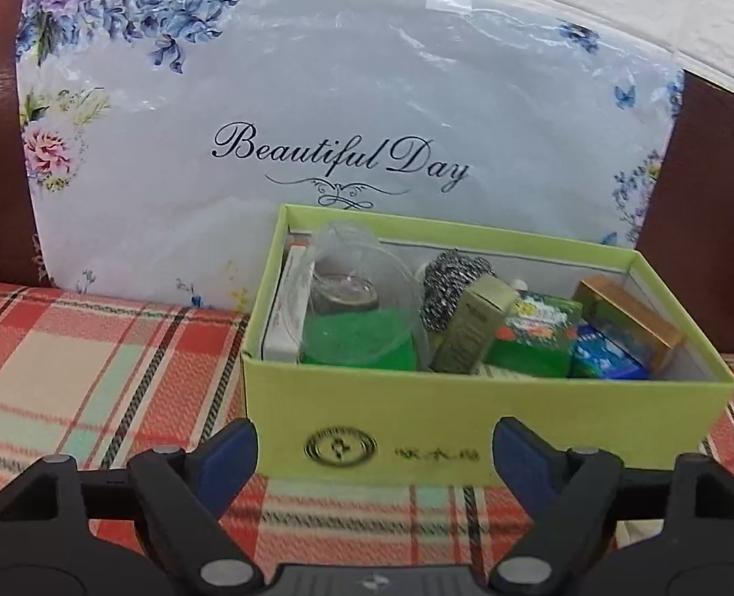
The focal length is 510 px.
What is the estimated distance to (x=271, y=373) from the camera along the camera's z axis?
212 millimetres

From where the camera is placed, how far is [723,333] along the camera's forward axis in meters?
0.419

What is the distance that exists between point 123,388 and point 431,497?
0.200 metres

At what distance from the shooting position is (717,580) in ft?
0.159

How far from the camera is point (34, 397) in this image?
0.269 metres

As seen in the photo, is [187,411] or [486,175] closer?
[187,411]

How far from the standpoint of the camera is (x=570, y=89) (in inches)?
11.84

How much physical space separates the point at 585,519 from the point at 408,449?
0.588 ft

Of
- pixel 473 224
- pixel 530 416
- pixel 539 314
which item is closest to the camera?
pixel 530 416

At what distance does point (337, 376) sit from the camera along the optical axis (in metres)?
0.214

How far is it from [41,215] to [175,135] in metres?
0.138

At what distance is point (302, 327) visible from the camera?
26.7cm

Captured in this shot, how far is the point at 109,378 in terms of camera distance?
296mm

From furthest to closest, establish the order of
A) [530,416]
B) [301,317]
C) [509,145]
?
[509,145], [301,317], [530,416]

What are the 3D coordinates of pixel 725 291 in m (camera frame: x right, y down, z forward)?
(0.341, -0.007, 0.392)

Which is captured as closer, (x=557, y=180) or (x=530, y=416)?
(x=530, y=416)

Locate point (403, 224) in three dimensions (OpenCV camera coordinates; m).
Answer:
(0.025, -0.051, 0.346)

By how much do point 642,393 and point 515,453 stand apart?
151 mm

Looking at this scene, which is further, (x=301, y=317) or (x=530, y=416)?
(x=301, y=317)

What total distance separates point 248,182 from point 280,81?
0.074 metres

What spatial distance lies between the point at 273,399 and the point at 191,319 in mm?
170

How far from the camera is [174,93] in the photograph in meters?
0.295

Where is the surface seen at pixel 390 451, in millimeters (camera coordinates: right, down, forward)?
(12, 77, 246)
